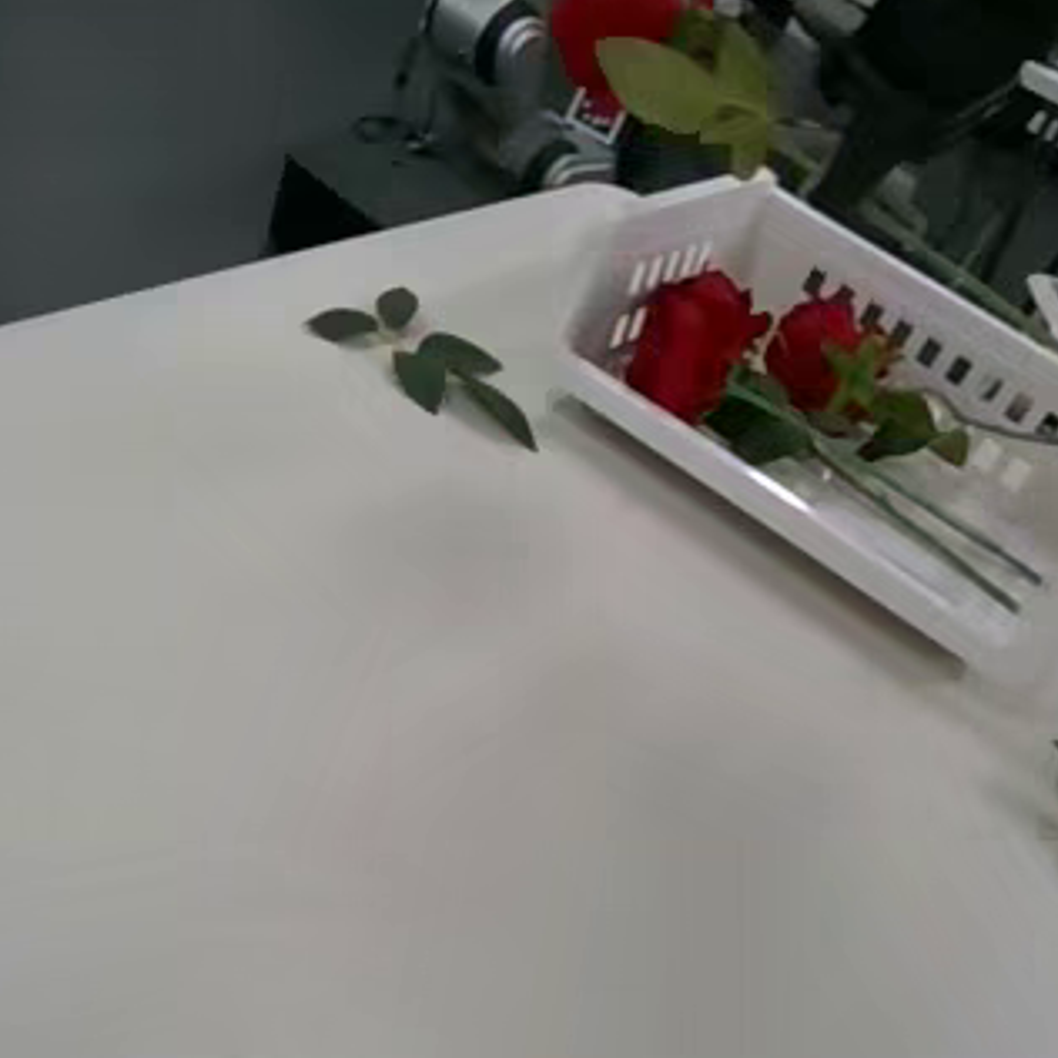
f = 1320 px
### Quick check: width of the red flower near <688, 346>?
approximately 2.5 inches

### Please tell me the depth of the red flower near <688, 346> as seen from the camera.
approximately 31.3 inches

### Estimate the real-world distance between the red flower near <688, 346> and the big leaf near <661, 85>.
approximately 7.1 inches

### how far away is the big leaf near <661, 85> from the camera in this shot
approximately 25.5 inches

